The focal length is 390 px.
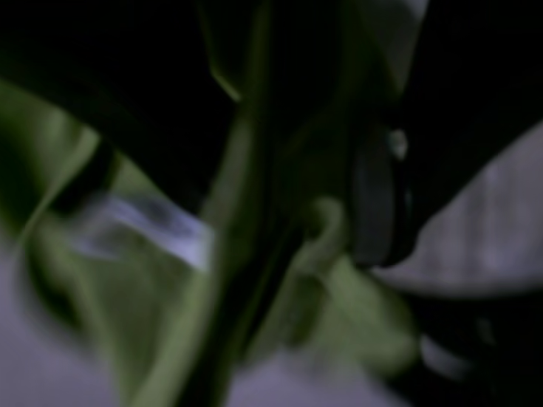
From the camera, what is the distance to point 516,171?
25.3 cm

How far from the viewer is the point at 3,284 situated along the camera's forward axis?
214mm

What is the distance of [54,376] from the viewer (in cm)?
25.7

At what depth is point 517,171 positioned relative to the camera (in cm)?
25.3

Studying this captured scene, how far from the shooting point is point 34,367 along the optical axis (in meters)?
0.25

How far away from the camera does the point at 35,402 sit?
0.27 meters

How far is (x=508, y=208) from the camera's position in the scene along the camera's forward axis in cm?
26.8

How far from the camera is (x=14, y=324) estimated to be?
230 millimetres
